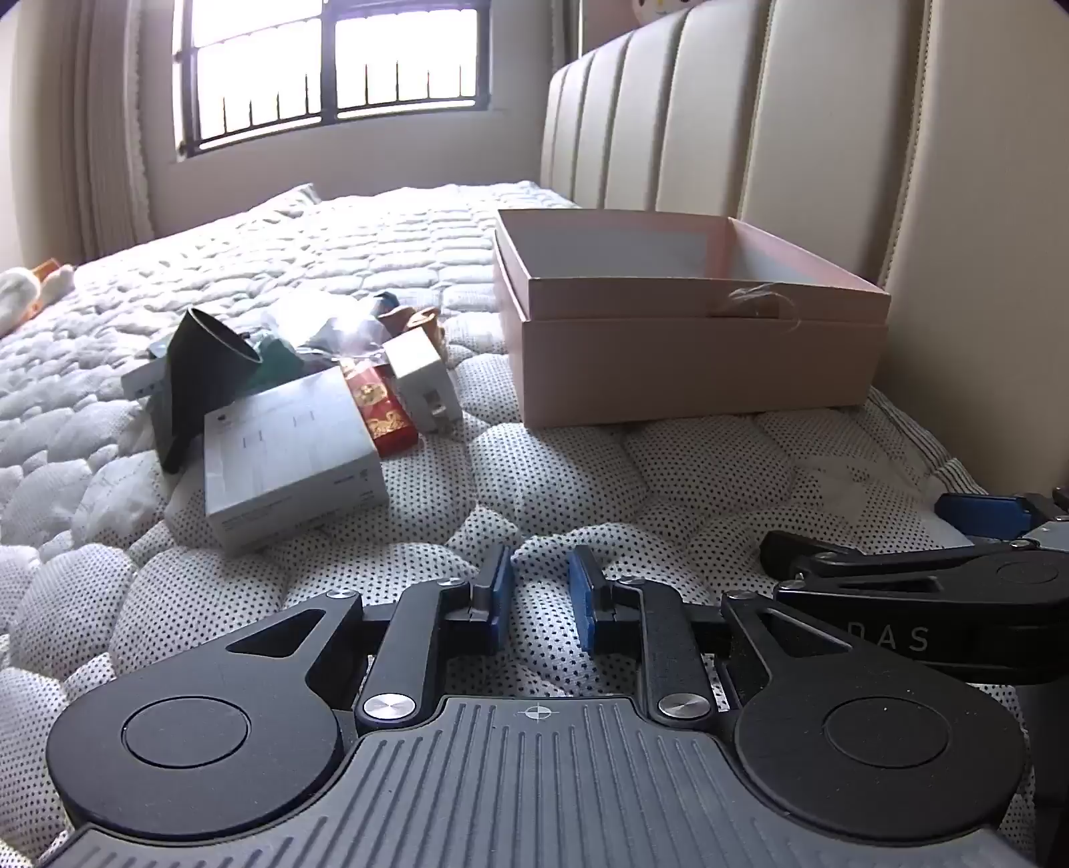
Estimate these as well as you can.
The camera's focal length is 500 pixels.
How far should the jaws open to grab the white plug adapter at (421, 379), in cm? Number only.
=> 2.4
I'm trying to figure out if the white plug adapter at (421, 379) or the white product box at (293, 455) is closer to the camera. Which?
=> white product box
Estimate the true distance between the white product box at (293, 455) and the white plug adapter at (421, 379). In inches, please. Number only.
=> 2.6
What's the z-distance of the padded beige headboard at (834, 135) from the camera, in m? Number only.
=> 0.265
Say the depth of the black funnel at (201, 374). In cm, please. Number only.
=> 19.5
